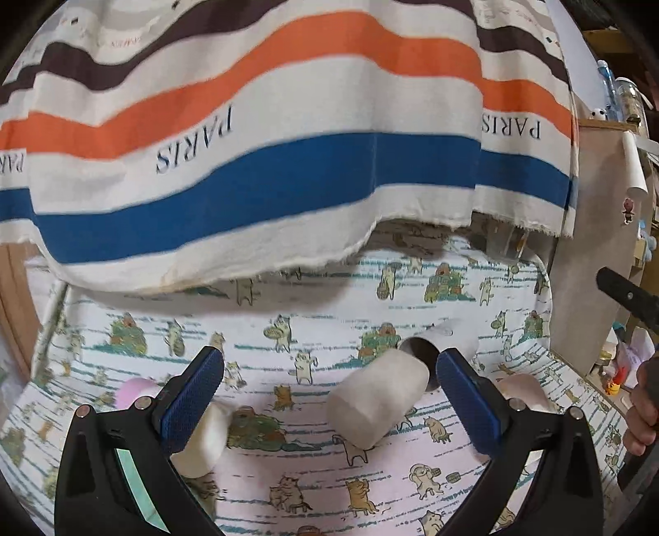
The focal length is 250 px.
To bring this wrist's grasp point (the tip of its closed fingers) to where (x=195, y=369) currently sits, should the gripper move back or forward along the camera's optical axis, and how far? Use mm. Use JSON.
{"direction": "back", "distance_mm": 44}

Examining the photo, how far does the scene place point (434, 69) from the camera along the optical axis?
0.682 feet

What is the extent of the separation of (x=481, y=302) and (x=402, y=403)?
267mm

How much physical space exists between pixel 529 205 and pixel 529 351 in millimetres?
311

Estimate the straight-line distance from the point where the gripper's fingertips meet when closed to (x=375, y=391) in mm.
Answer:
127

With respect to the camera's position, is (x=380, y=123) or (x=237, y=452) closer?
(x=237, y=452)

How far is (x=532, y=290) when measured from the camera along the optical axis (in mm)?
412

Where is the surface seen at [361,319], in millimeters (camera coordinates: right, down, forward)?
(48, 63, 356)

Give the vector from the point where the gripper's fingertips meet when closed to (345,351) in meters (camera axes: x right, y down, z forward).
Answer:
(0.025, 0.075, 0.224)

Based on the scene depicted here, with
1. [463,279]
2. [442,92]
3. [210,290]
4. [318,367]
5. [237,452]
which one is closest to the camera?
[237,452]

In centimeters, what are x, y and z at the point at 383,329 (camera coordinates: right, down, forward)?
(8.2, 8.1, 36.5)

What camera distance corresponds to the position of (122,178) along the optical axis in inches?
8.57

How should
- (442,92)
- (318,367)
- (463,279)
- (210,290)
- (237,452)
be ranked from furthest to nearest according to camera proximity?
1. (463,279)
2. (318,367)
3. (210,290)
4. (442,92)
5. (237,452)

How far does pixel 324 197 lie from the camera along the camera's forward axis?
202 mm

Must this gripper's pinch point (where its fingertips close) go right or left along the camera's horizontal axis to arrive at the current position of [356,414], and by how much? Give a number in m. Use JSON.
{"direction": "right", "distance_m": 0.026}

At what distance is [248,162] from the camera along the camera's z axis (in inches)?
7.32

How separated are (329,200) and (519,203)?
0.321 m

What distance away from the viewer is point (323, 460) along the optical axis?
0.666 ft

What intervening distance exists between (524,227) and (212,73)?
485 millimetres

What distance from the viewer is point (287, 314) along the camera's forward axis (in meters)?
0.334

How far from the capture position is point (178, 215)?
0.223 meters

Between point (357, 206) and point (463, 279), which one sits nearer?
point (357, 206)

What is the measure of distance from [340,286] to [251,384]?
0.578ft

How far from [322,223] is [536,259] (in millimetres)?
497

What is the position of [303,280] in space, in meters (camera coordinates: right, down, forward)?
(-0.033, 0.007, 0.327)

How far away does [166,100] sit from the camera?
0.198m
